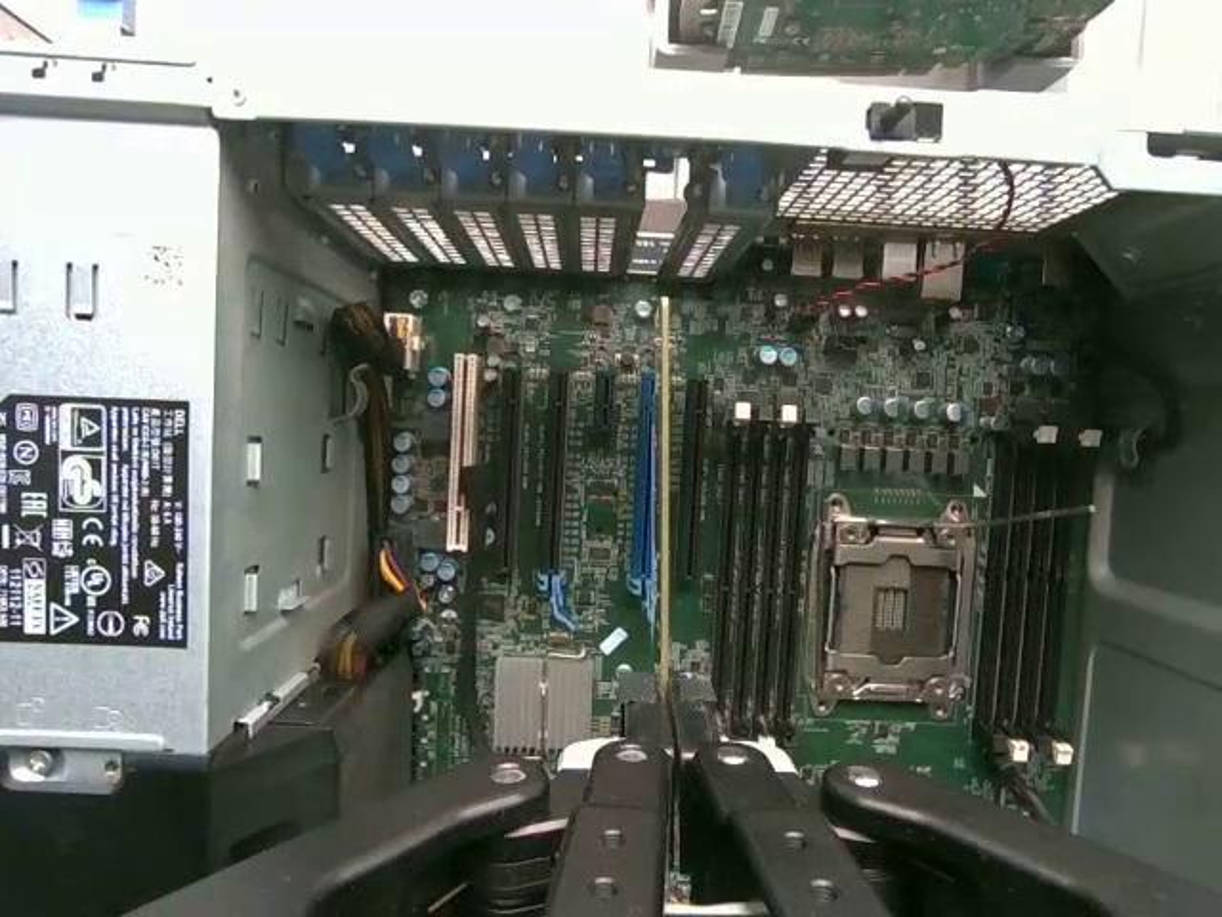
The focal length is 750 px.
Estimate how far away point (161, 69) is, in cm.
18.5
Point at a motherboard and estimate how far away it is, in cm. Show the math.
Location: (881, 447)
Edges: (398, 542), (1084, 534)
Span in the image = sqrt((1084 - 398)**2 + (542 - 534)**2) = 686 px
Physical span ~ 31.5 cm
Depth = focal length * physical span / span in the image = 750 * 31.5 / 686 = 34.4 cm
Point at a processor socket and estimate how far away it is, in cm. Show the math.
Location: (892, 577)
Edges: (886, 699), (895, 520)
Span in the image = sqrt((895 - 886)**2 + (699 - 520)**2) = 179 px
Physical span ~ 8.3 cm
Depth = focal length * physical span / span in the image = 750 * 8.3 / 179 = 34.8 cm
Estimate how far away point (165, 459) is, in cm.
19.3
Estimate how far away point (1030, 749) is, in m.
0.34
